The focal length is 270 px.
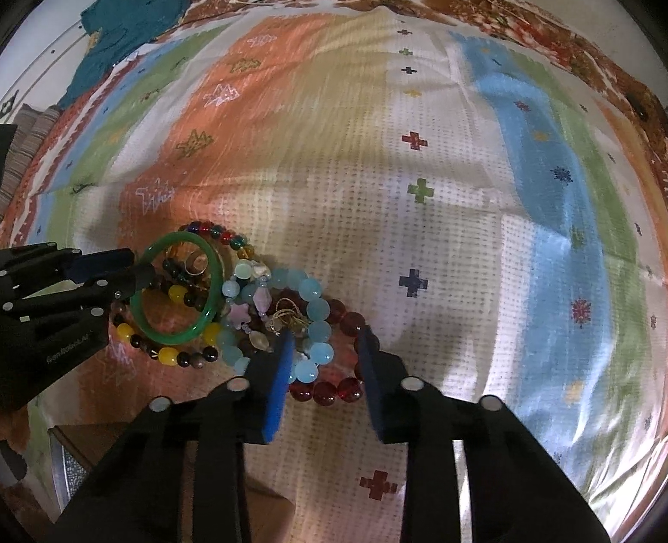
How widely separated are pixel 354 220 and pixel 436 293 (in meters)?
0.064

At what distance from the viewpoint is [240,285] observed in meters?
0.143

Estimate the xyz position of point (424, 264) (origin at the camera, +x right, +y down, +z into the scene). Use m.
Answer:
(0.051, -0.004, 0.144)

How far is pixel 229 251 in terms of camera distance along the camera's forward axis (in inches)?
6.24

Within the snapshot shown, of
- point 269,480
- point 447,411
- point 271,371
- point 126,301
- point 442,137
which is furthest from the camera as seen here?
point 442,137

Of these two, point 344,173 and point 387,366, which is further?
point 344,173

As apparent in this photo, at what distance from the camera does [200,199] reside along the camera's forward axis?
0.526ft

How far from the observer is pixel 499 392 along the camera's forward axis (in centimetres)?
12.1

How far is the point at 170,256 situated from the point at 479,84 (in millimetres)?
345

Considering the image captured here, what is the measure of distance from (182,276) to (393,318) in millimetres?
135

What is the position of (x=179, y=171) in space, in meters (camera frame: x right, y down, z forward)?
(-0.125, -0.082, 0.178)

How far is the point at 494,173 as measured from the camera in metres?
0.161

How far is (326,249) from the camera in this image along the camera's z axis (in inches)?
6.06

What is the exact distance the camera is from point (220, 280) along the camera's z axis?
14.3 cm

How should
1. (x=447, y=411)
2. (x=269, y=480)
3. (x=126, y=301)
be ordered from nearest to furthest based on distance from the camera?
(x=447, y=411)
(x=269, y=480)
(x=126, y=301)

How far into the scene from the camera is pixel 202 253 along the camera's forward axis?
16.1 cm

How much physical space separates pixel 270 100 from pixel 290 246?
151 mm

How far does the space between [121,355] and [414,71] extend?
0.361m

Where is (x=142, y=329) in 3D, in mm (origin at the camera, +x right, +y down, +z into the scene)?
(-123, 37, 134)

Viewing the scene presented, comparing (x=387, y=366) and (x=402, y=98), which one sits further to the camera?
(x=402, y=98)

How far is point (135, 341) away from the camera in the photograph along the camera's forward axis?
0.134 meters

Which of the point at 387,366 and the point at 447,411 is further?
the point at 387,366
